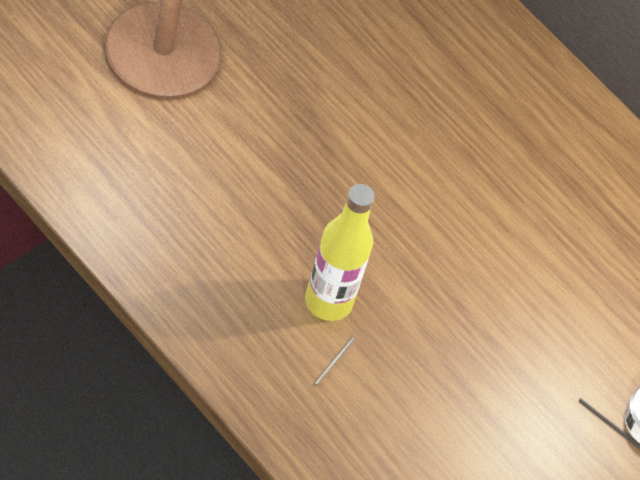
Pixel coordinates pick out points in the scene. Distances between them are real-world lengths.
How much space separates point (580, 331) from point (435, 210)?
24.1cm

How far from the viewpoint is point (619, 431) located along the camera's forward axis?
10.406ft

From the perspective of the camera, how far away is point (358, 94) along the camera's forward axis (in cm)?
339.2

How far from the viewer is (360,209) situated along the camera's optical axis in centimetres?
302.1

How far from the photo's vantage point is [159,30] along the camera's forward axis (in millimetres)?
3323

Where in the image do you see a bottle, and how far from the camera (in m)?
(342, 258), 3.082 m

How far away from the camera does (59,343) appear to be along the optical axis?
4146mm

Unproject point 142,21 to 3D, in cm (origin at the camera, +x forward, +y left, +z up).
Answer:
(338.4, 22.9, 28.2)

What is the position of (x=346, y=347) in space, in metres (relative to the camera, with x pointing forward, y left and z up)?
(3.174, -0.032, -0.130)

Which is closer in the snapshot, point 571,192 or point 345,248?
point 345,248

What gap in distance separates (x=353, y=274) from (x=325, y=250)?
0.159ft

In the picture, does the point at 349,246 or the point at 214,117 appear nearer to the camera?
the point at 349,246

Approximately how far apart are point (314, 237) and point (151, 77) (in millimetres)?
301

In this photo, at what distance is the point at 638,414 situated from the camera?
10.340 ft

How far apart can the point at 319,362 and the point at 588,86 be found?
58.1 centimetres

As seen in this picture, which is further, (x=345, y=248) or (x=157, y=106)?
(x=157, y=106)

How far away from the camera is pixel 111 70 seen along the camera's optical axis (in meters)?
3.344

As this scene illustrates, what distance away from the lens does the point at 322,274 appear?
3127mm
